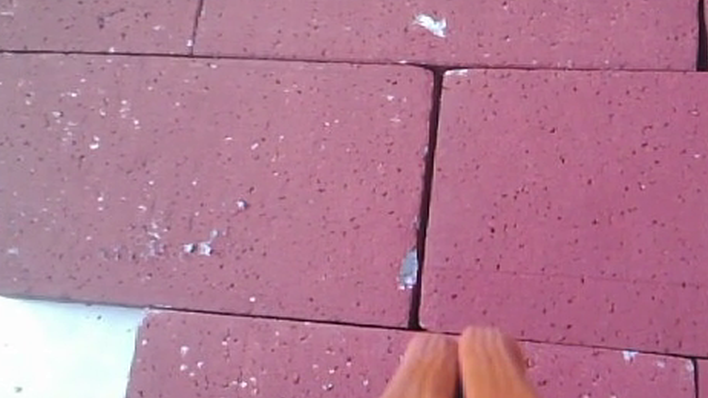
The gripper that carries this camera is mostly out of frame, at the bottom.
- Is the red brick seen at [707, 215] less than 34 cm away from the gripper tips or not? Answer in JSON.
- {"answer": true}
